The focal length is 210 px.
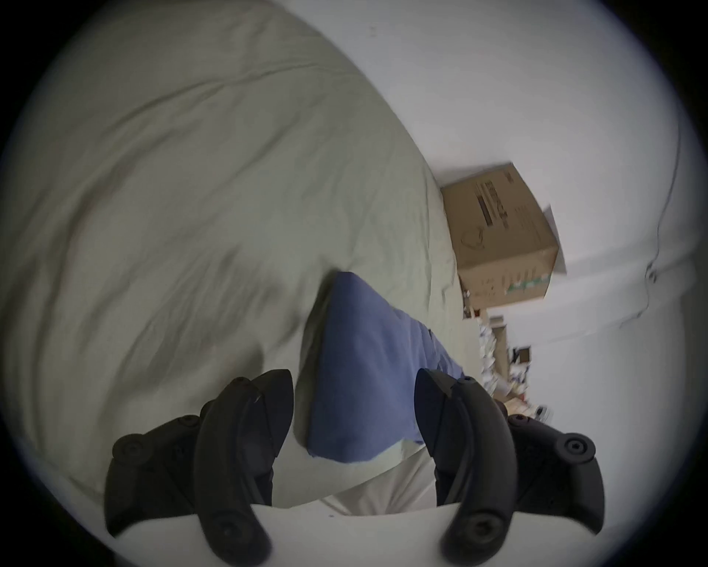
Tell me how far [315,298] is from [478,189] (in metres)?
1.19

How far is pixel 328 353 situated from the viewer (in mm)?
149

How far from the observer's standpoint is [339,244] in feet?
0.70

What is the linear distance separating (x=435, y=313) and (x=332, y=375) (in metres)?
0.36

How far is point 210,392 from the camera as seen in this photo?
0.09m

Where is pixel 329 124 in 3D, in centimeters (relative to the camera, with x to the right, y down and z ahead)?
(-3.7, -23.7, 25.2)

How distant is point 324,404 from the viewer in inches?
5.24

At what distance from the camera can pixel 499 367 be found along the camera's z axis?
1445 mm

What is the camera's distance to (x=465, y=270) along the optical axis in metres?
0.85

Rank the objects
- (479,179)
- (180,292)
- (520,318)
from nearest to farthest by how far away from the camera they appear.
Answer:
(180,292) < (479,179) < (520,318)

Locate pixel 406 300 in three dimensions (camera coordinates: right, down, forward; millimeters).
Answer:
(82, 25, 321)

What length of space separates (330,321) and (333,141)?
0.811 ft

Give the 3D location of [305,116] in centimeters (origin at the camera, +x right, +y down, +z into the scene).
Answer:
(-6.3, -21.7, 21.0)

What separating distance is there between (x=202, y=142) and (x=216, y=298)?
0.390 ft

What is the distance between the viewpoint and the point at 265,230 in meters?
0.14

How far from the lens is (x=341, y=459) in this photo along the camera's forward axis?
0.12m

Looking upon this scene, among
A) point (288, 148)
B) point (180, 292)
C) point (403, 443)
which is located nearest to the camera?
point (180, 292)

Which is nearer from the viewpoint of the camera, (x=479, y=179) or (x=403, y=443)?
(x=403, y=443)

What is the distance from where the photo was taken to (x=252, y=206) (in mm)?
138

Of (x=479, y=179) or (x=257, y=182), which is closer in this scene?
(x=257, y=182)

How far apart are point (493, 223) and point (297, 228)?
1000 mm

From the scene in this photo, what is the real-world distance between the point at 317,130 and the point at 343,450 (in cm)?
33.7

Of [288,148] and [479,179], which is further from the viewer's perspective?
[479,179]
